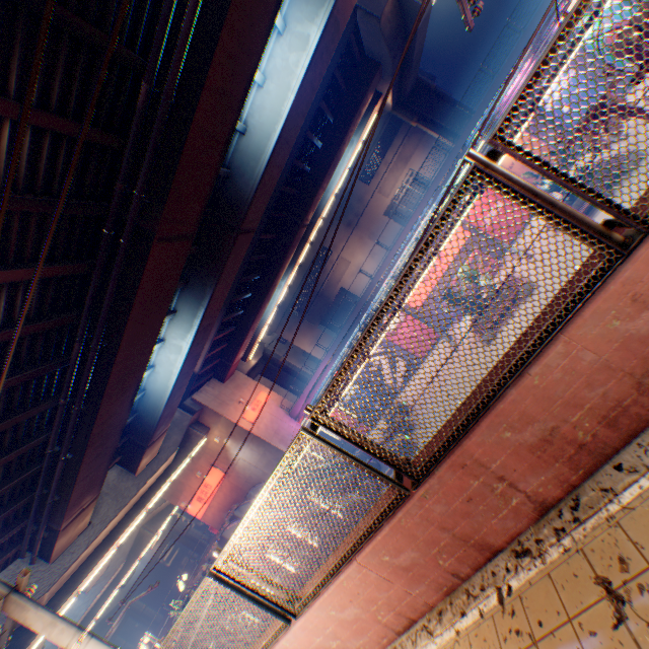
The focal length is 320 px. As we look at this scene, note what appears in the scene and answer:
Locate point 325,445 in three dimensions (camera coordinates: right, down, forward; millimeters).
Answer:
(5, 1118, 2994)

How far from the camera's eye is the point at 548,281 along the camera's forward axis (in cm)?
1633

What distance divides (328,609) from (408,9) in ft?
78.0

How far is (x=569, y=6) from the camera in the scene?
11.6 feet

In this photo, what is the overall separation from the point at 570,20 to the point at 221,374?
30.8m

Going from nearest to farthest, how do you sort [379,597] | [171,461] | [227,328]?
1. [379,597]
2. [171,461]
3. [227,328]

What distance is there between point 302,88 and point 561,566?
1488 cm

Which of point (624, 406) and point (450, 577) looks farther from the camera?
point (450, 577)

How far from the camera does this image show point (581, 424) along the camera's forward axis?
8.44ft

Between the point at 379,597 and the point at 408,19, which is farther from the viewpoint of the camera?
the point at 408,19

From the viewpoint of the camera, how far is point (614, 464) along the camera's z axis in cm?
257

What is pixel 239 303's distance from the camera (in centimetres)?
2661

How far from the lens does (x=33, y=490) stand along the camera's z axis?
1308 centimetres

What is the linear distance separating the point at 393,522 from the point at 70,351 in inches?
468

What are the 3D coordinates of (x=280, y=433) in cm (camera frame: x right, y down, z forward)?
(-386, 953, 2836)

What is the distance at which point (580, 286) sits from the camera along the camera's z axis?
88.8 inches

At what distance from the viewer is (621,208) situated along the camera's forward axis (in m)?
2.07

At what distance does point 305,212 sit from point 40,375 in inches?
744

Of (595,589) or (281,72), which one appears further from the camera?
(281,72)

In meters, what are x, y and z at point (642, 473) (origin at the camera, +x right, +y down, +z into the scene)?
(2.34, 1.09, 2.39)

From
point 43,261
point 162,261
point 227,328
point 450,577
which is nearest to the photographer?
point 43,261

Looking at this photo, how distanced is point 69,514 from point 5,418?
6.79 m

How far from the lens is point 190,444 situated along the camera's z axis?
82.5ft
